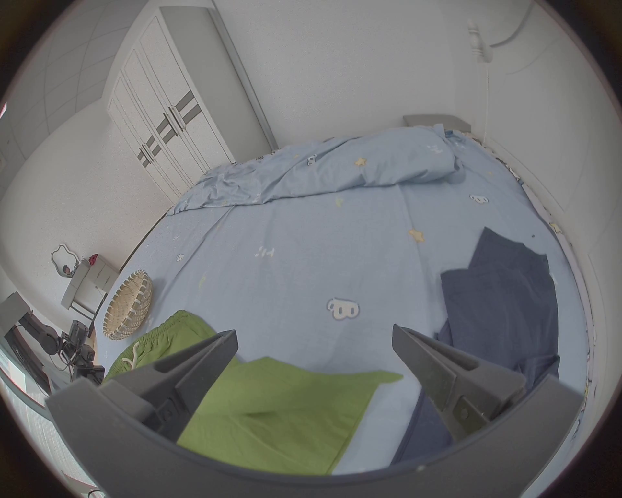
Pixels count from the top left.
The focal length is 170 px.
Of the point at (308, 302) and the point at (380, 168), the one nearer the lens is the point at (308, 302).
With the point at (282, 331) set to zero depth, the point at (237, 289) sits at 3.5 inches.
Looking through the camera, the point at (193, 237) is about 23.0 inches away.
Looking through the camera, the point at (321, 353) is about 8.6 inches away.
The distance from the camera to the point at (422, 285) is 9.2 inches.
